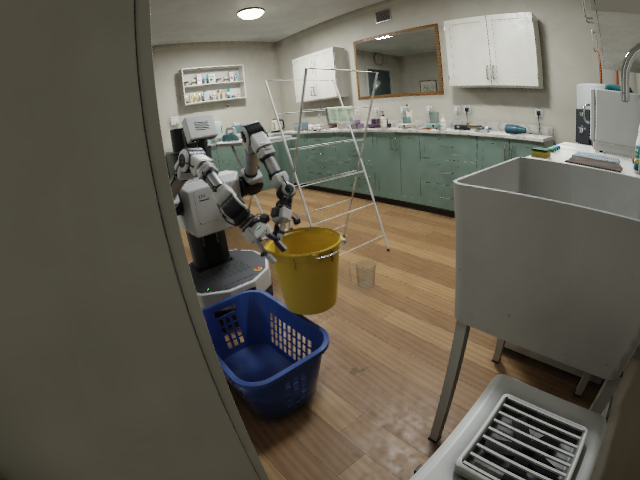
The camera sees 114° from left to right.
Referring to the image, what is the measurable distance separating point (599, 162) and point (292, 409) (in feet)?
4.98

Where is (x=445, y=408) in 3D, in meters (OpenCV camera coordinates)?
(0.377, 0.506, 0.828)

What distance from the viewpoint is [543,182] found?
2.911ft

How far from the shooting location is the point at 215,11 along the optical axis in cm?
287.9

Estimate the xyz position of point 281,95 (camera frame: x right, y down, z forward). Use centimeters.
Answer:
(-65.5, -246.0, 509.6)

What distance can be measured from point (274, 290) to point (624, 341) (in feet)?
5.98

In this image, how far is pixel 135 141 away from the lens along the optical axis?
0.948 feet

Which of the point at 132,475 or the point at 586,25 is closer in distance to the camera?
the point at 132,475

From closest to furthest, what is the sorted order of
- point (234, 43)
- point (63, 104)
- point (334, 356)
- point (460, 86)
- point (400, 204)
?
1. point (63, 104)
2. point (334, 356)
3. point (460, 86)
4. point (400, 204)
5. point (234, 43)

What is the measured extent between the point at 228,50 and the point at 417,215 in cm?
379.5

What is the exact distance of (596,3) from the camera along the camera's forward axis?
0.54 metres

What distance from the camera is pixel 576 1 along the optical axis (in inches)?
62.14

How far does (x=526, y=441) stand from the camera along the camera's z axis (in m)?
0.33

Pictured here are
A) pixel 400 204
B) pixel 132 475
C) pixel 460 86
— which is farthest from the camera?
pixel 400 204

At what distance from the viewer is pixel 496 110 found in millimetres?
2626

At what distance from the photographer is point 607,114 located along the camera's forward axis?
43.05 inches

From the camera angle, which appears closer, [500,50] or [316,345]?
[316,345]

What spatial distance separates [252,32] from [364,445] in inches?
195.11

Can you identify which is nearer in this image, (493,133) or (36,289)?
(36,289)

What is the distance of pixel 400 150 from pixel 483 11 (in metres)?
1.72

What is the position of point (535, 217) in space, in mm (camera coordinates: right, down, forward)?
(388, -41, 492)

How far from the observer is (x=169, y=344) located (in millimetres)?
364

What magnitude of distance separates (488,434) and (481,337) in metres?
1.14
